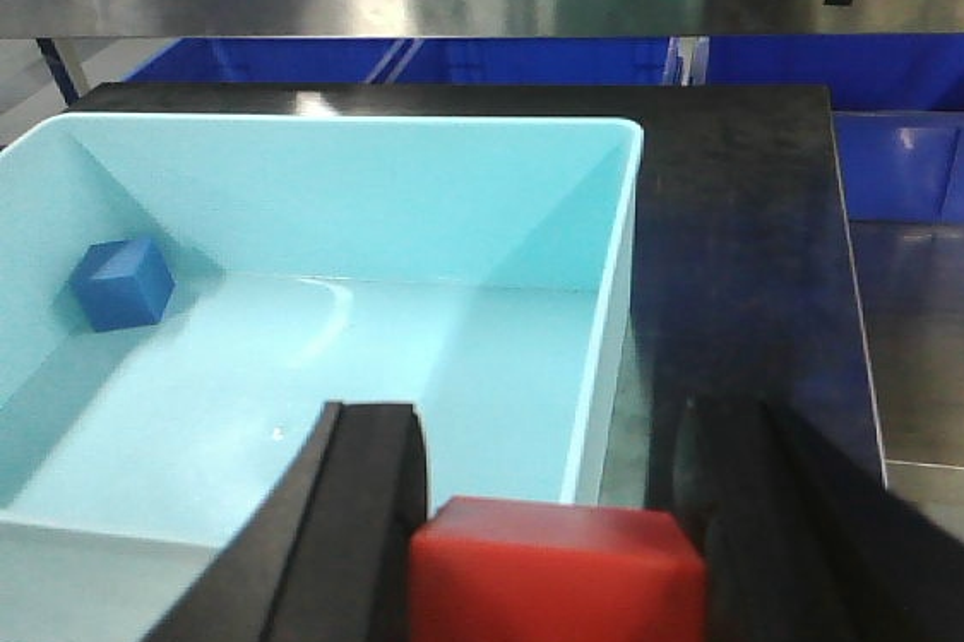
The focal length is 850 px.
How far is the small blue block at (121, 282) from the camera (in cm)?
45.5
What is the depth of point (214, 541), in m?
0.237
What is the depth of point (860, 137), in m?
1.090
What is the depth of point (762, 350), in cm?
41.0
